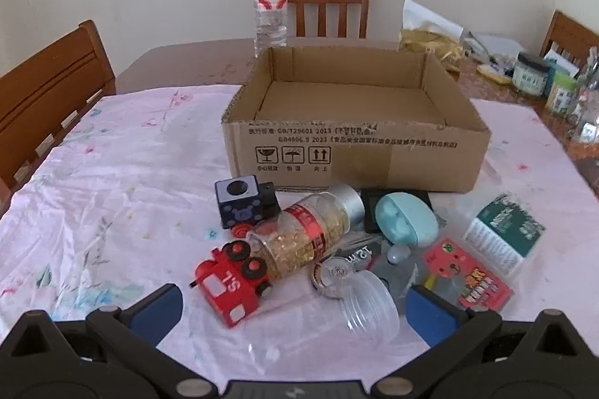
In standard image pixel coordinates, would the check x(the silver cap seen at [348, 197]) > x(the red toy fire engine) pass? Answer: Yes
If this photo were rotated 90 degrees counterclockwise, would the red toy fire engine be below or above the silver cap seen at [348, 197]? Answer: Below
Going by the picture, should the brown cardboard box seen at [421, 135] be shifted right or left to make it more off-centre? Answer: Right
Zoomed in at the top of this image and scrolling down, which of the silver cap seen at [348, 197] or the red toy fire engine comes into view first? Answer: The silver cap
